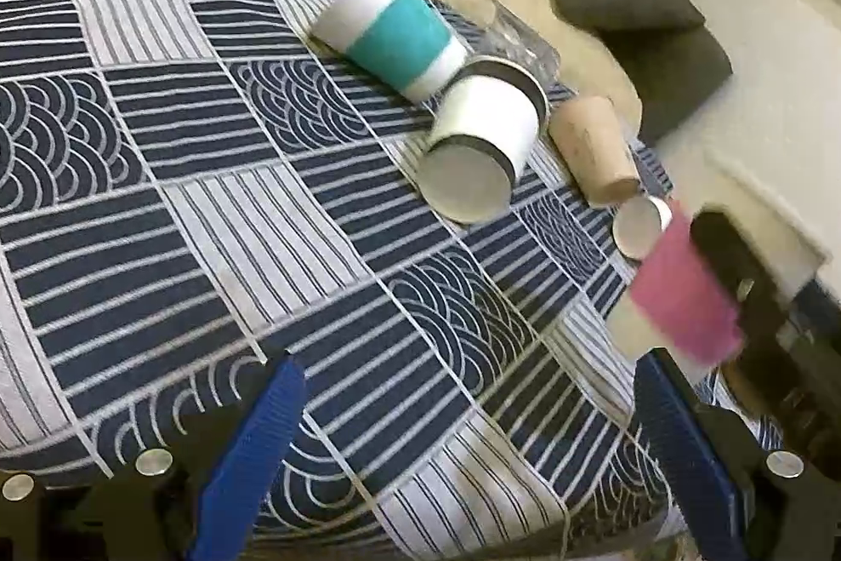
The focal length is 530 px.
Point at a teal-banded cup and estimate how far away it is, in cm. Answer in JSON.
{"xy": [377, 22], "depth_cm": 30.8}
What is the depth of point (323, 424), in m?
0.178
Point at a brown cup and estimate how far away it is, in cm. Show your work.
Pixel: (586, 129)
Opposite edges: (571, 99), (622, 202)
Size in pixels = √((622 − 571)² + (202 − 99)²) = 115 px
Physical size ≈ 10.2 cm
Depth = focal length × physical size / size in pixels = 530 × 10.2 / 115 = 47.0 cm
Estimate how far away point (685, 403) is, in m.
0.096
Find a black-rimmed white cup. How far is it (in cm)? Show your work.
Pixel: (491, 114)
Opposite edges: (436, 120), (525, 160)
Size in pixels = √((525 − 436)² + (160 − 120)²) = 98 px
Physical size ≈ 5.7 cm
Depth = focal length × physical size / size in pixels = 530 × 5.7 / 98 = 30.8 cm
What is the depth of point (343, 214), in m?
0.254
